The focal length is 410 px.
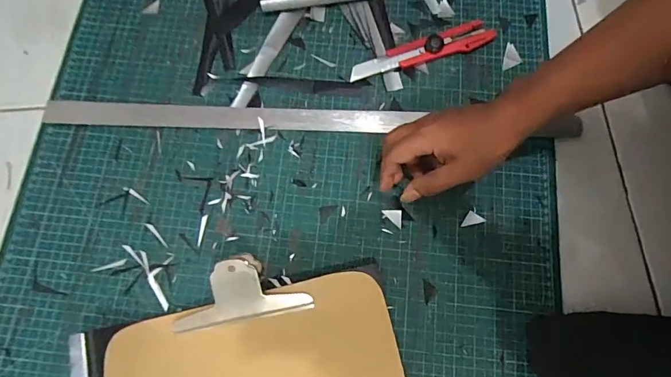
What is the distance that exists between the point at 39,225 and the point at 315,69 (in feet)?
1.186

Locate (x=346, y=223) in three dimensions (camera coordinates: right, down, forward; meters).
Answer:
(0.012, 0.039, 0.455)

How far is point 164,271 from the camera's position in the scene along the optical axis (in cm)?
44.1

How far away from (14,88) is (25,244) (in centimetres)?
20.5

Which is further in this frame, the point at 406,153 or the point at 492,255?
the point at 492,255

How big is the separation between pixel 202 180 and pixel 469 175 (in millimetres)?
291

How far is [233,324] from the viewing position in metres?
0.412

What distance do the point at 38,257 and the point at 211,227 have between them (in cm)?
18.8

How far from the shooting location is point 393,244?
0.447m

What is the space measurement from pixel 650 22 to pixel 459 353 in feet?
1.072

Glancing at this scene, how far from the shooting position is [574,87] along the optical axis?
33.5 cm

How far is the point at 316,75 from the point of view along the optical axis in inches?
19.98

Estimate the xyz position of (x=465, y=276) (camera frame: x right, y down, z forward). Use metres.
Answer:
(0.138, 0.093, 0.436)

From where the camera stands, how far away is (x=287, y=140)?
0.480 meters

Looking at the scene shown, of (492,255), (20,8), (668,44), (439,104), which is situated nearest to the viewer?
(668,44)

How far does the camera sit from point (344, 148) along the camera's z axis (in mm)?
479

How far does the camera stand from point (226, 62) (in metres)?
0.511

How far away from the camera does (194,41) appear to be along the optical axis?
523 mm

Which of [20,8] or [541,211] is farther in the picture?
[20,8]

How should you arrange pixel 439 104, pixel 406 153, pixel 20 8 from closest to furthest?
pixel 406 153
pixel 439 104
pixel 20 8

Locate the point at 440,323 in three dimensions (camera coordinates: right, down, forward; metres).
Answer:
(0.108, 0.139, 0.424)

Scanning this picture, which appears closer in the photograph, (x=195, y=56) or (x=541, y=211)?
(x=541, y=211)

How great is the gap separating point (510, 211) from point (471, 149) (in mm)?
121
